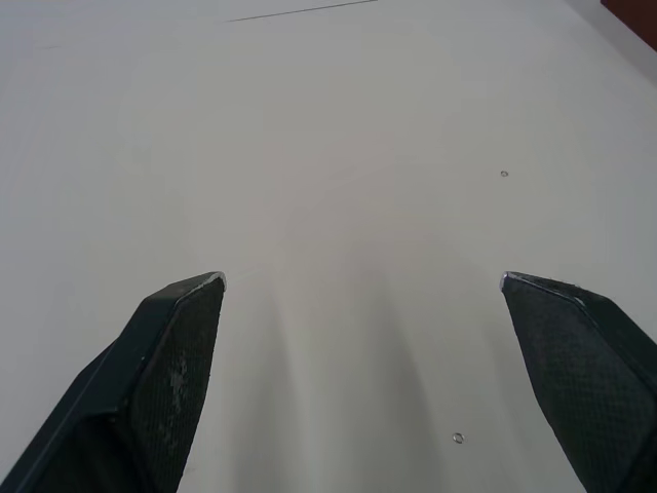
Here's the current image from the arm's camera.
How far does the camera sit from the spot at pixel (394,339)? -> 0.139 m.
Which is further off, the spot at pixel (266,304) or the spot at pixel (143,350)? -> the spot at pixel (266,304)
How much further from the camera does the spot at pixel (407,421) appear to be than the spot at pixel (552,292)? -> About 0.045 m.
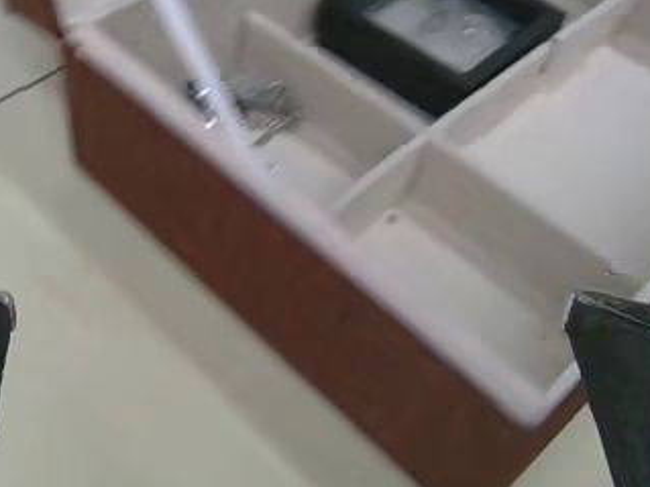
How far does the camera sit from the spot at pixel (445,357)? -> 0.176 m.
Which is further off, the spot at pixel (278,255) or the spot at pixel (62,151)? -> the spot at pixel (62,151)
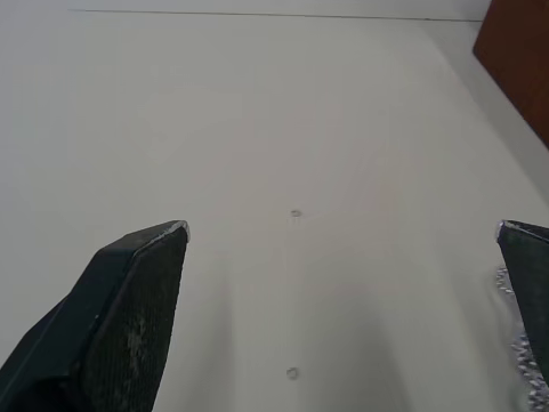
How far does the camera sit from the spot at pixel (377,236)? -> 0.159 m.
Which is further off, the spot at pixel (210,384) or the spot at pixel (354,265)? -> the spot at pixel (354,265)
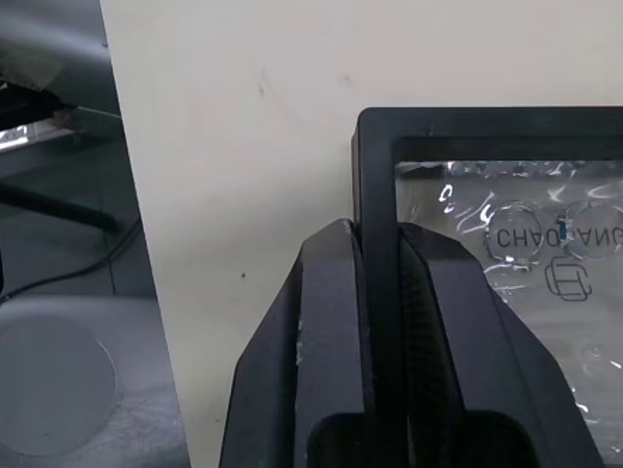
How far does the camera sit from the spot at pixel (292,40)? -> 0.131 m.
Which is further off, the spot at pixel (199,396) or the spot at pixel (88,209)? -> the spot at pixel (88,209)
